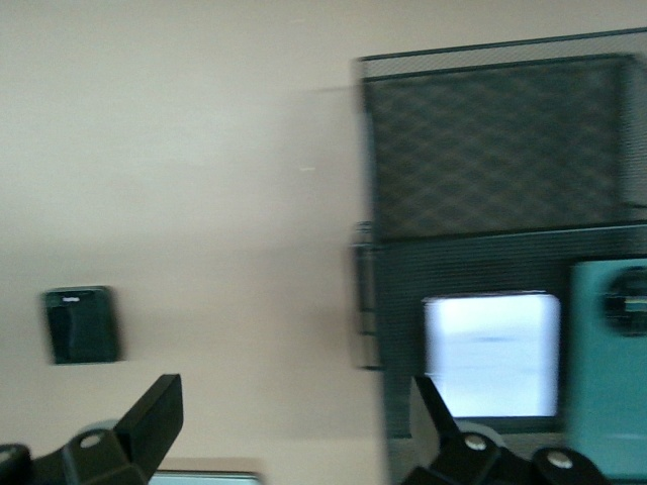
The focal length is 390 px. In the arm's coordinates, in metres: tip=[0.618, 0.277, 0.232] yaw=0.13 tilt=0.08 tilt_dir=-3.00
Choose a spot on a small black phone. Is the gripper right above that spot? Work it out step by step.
Small black phone: at (80, 324)
Spot straight below the gripper: (331, 276)
Error right in the picture ≈ -0.267 m
Error up in the picture ≈ -0.053 m
Picture right, in the arm's axes = (cos(yaw), sin(yaw)) = (cos(0.13), sin(0.13)) = (0.992, 0.130)
Picture up, in the arm's axes = (-sin(yaw), cos(yaw)) = (-0.130, 0.992)
Move = error right * picture right + error up * picture up = -0.267 * (0.992, 0.130) + (-0.053) * (-0.130, 0.992) = (-0.258, -0.087) m
Goal = tip + move = (0.618, 0.277) + (-0.258, -0.087) = (0.360, 0.190) m
Length of the move = sqrt((-0.258)^2 + (-0.087)^2) = 0.272 m
Lined up (within 0.02 m)? 0.272 >= 0.02, so no
